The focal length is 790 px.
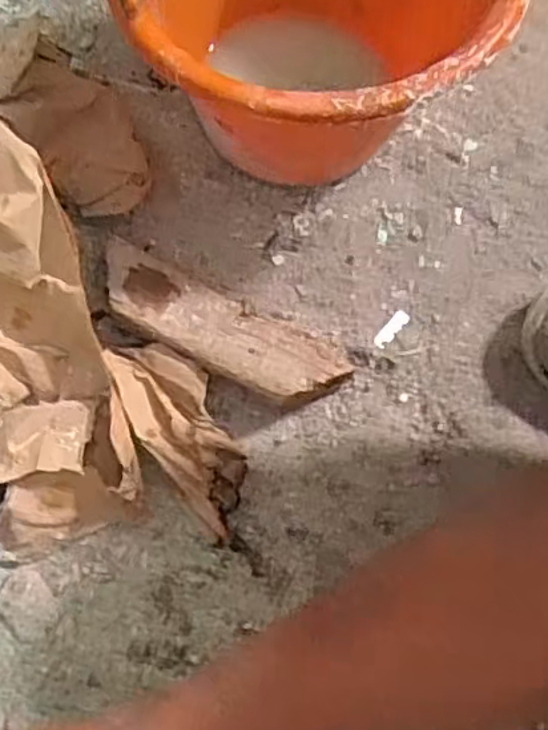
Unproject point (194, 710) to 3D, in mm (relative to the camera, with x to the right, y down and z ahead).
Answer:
(-34, 147, 344)

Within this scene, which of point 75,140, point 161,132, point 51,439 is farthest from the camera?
point 161,132

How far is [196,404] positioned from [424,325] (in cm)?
17.7

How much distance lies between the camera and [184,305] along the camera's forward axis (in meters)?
0.530

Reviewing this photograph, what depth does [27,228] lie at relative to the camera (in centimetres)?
45.7

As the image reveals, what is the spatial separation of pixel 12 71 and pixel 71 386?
23.2cm

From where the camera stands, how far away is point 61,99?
0.560 m

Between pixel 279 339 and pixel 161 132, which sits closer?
pixel 279 339

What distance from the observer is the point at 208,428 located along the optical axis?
54.5cm

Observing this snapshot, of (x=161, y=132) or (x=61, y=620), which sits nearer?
(x=61, y=620)

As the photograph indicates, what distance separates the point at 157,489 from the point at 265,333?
13.0 centimetres

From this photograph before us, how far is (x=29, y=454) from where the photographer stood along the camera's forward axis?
19.28 inches

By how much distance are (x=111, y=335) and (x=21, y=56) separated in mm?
208

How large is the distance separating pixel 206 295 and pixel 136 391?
0.081 meters

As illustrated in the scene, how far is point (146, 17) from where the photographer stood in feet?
1.454

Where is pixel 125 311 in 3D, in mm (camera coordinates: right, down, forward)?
(-101, -37, 531)

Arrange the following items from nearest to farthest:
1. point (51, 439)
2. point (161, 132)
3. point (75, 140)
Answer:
point (51, 439)
point (75, 140)
point (161, 132)

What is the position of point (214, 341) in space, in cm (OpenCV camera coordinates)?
(-4.0, -1.6, 52.6)

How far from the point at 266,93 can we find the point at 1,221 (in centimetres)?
17.0

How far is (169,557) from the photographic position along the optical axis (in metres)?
0.526

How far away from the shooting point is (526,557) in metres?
0.325

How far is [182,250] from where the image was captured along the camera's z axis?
1.927ft

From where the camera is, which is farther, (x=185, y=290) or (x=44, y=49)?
(x=44, y=49)
